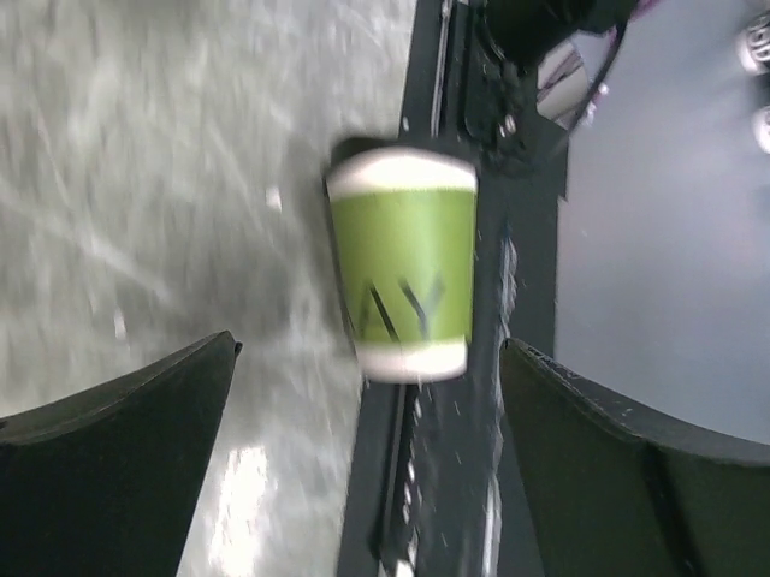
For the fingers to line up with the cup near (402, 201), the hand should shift 0.014 meters to the right.
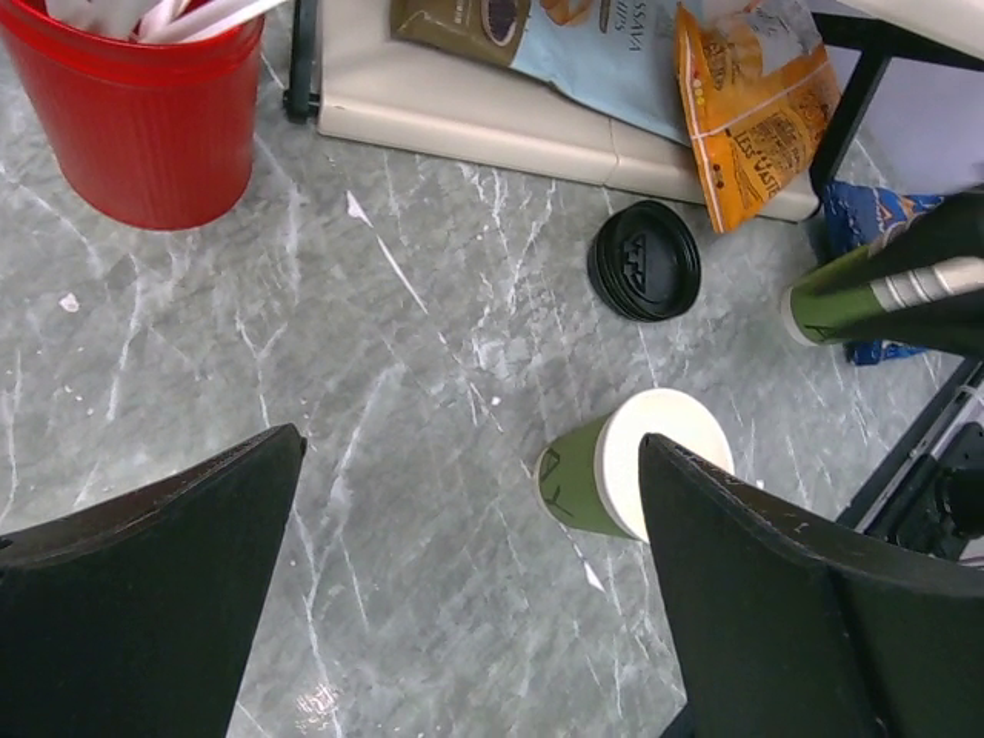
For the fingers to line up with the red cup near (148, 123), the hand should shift 0.148 meters to the left.
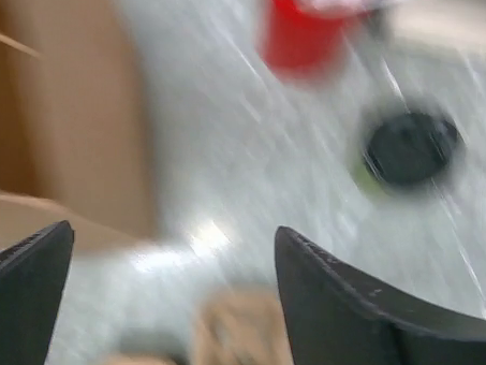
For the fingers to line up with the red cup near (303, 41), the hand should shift 0.124 meters to the right.
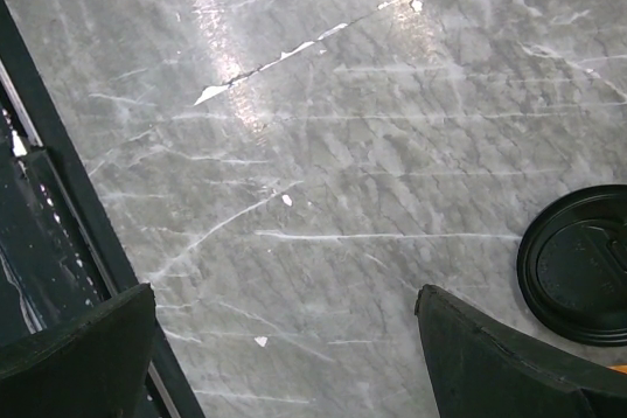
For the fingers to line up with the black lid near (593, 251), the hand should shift 0.171 meters to the right.
